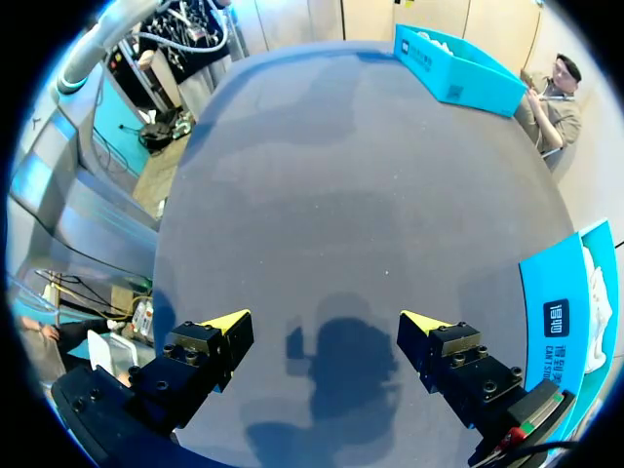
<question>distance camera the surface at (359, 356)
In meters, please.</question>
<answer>Around 0.220 meters.</answer>
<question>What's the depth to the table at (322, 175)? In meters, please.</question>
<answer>Around 0.310 meters.</answer>
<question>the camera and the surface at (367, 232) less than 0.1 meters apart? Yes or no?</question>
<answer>No.</answer>
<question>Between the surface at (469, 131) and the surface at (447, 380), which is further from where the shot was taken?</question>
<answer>The surface at (469, 131).</answer>
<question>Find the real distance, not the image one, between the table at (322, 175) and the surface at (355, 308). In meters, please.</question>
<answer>Around 0.201 meters.</answer>
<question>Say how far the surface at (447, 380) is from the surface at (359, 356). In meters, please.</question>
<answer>Around 0.188 meters.</answer>
